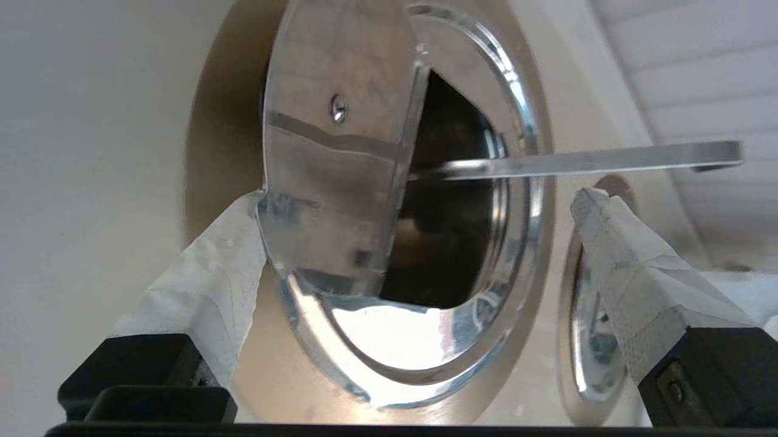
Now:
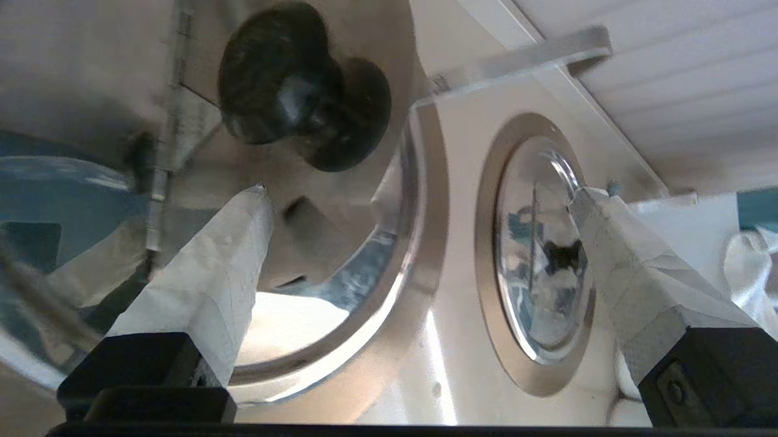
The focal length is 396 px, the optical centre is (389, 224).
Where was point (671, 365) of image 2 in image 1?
on the gripper
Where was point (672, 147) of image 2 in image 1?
[724, 220]
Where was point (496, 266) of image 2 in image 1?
[572, 316]
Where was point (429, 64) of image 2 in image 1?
[552, 129]
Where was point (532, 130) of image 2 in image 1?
[612, 191]
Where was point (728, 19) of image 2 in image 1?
out of view
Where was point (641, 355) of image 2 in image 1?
on the gripper
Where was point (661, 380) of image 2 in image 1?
on the gripper
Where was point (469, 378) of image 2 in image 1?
[540, 408]
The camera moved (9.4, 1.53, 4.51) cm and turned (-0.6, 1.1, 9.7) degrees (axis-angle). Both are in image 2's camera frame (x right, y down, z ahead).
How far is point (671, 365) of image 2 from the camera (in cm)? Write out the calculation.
Match in image 1: it moves with the camera, so can't triangulate
Depth by eye ≈ 7.9 cm
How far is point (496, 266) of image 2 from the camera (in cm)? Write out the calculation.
Match in image 1: (572, 316)
Lens distortion: small
With the camera's turn undone = (572, 316) rotated by (0.6, -1.1, -9.7) degrees = (575, 280)
Shift in x = 575 − 496 = 79 px
Pixels from centre = 575 − 389 = 186 px
Depth = (focal length × move right − pixels from centre × move ahead) / shift = (396 × 9.4 − 186 × 4.51) / 79 = (3722.4 − 838.86) / 79 = 2883.54 / 79 = 36.5 cm
